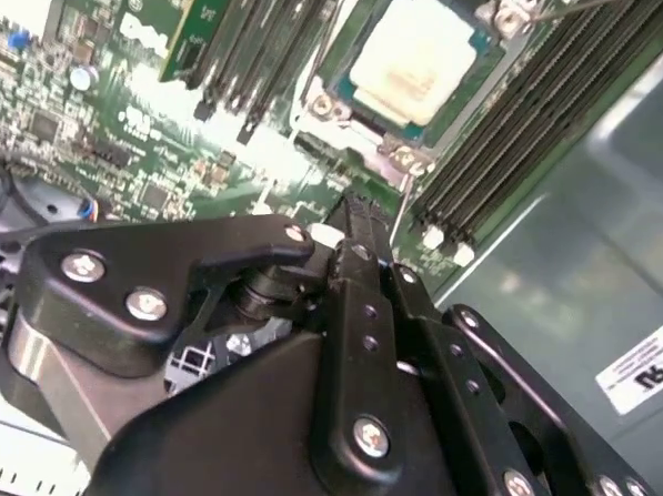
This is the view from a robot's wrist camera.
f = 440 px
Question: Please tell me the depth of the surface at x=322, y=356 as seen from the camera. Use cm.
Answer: 8.1 centimeters

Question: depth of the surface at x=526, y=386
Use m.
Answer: 0.100 meters

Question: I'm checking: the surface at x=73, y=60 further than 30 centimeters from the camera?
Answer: no

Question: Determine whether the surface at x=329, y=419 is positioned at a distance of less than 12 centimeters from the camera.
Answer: yes

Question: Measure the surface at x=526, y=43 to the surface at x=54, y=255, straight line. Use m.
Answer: 0.196 meters

